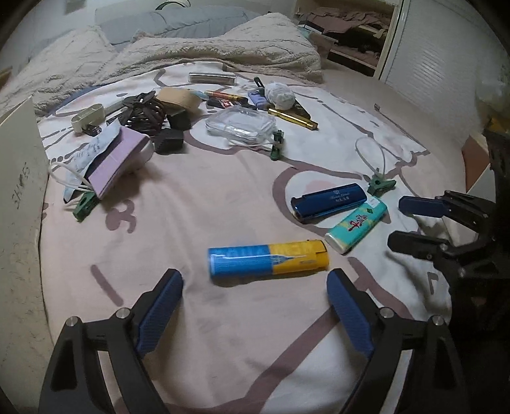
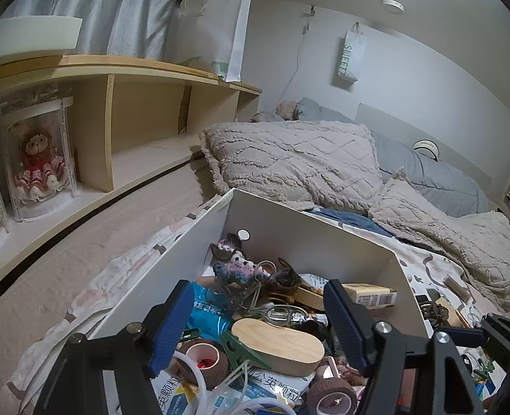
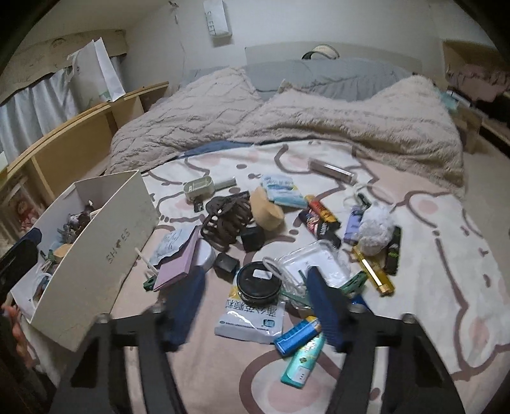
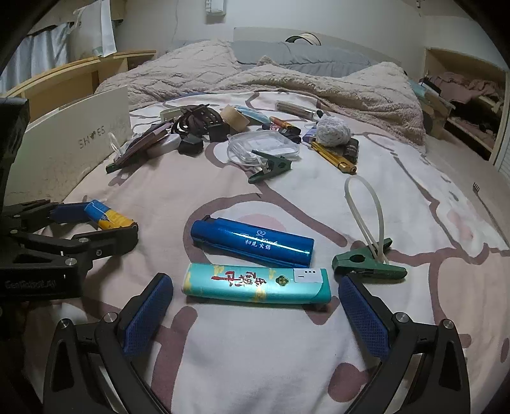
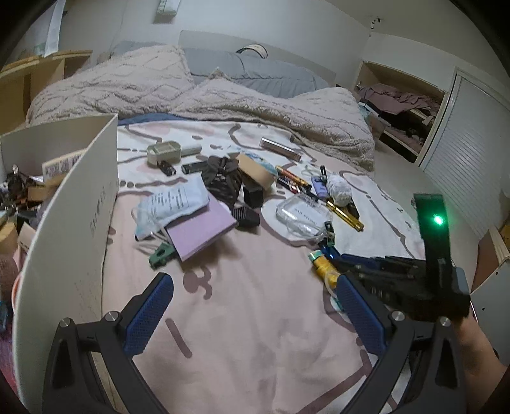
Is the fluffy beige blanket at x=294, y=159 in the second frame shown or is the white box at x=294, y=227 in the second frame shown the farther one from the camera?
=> the fluffy beige blanket
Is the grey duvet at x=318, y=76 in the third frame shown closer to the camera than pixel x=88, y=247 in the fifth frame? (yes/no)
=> no
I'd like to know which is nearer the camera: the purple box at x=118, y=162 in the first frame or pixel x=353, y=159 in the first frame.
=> the purple box at x=118, y=162 in the first frame
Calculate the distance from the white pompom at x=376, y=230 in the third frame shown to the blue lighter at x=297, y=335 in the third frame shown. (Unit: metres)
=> approximately 0.142m
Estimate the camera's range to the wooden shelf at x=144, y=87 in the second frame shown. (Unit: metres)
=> approximately 0.638m
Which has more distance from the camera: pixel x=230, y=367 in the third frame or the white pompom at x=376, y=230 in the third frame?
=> the white pompom at x=376, y=230 in the third frame
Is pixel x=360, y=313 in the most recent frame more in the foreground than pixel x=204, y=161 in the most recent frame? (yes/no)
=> yes
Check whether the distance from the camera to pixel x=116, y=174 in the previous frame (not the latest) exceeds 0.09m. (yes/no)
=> yes
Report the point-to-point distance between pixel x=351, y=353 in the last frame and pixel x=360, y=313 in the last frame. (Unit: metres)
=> approximately 0.117m
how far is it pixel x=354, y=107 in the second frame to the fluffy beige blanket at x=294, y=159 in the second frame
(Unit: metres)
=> approximately 0.770m
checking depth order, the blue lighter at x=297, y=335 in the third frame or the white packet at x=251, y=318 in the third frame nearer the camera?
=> the blue lighter
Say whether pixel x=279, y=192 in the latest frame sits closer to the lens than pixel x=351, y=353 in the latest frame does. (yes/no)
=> no
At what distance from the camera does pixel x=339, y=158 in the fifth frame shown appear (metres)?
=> approximately 0.516m
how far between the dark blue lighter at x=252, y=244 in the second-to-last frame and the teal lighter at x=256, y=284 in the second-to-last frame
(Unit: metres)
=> approximately 0.028m
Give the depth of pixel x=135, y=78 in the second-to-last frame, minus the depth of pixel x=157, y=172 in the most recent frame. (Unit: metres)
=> 0.187m
